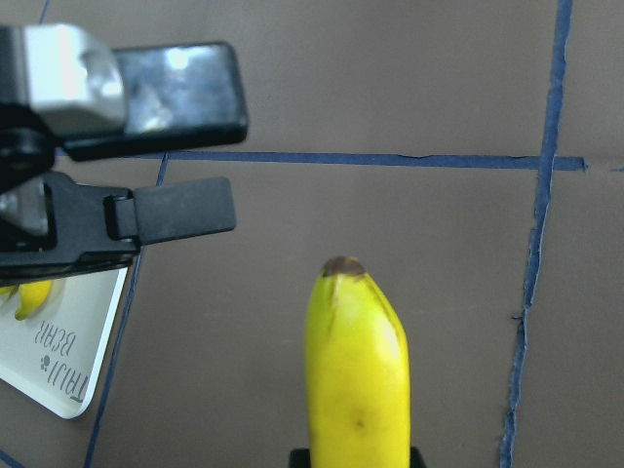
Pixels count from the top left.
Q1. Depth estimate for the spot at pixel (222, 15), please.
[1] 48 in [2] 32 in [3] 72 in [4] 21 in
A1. 4

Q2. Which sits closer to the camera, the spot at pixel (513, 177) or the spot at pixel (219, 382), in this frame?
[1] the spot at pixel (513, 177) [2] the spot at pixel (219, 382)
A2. 1

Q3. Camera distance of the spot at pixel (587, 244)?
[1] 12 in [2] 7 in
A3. 1

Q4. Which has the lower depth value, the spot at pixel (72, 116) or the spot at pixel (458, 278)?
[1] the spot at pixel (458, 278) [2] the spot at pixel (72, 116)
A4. 2

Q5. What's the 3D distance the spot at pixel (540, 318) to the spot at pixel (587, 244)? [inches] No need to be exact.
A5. 2 in.

